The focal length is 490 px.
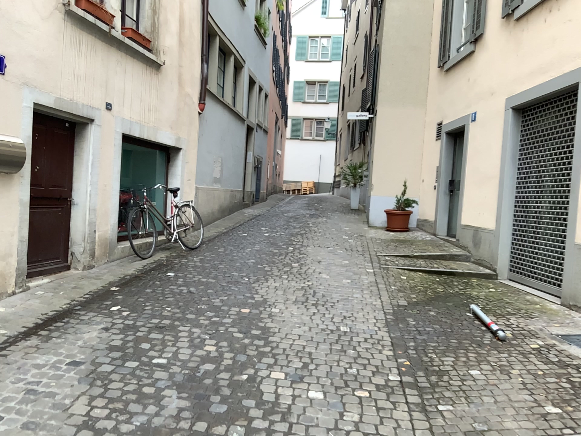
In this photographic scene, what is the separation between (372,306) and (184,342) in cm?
204

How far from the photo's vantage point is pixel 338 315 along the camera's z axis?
455cm

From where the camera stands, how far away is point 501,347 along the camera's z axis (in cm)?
385

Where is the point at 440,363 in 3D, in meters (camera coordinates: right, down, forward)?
(1.13, 1.06, 3.56)

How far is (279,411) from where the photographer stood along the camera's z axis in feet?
9.18

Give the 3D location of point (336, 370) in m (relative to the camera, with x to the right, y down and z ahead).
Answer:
(0.35, 1.06, 3.39)

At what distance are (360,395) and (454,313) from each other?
2.07 m

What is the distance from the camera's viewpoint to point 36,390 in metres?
2.83

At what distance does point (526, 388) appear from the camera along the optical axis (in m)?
3.15

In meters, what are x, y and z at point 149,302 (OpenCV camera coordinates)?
(-1.28, 0.79, 4.57)

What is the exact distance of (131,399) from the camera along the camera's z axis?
9.20 ft

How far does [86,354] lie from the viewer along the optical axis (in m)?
3.35

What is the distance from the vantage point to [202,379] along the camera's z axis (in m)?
3.11

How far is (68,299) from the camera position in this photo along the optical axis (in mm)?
4484
